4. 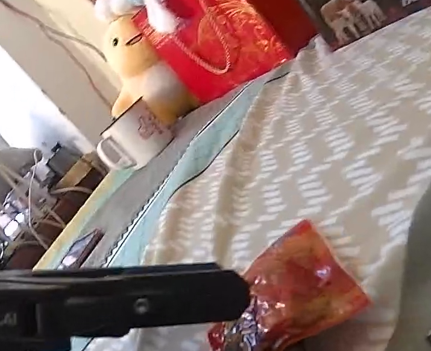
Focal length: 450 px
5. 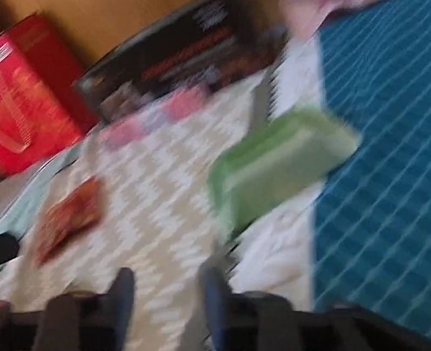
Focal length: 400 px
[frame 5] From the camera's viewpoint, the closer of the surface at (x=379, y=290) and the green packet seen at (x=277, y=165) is the surface at (x=379, y=290).
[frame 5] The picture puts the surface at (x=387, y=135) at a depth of nineteen centimetres.
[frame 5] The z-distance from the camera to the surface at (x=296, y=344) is seven centimetres.
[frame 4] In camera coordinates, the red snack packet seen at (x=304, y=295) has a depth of fourteen centimetres.
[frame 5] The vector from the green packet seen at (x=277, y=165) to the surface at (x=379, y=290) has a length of nine centimetres.
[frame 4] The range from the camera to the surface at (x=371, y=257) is sixteen centimetres.
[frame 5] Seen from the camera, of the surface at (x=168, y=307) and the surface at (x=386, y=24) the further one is the surface at (x=386, y=24).
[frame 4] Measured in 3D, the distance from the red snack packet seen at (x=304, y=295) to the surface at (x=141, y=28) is sixty-five centimetres.
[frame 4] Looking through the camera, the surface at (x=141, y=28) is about seventy centimetres away.
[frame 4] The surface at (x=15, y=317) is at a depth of twelve centimetres.
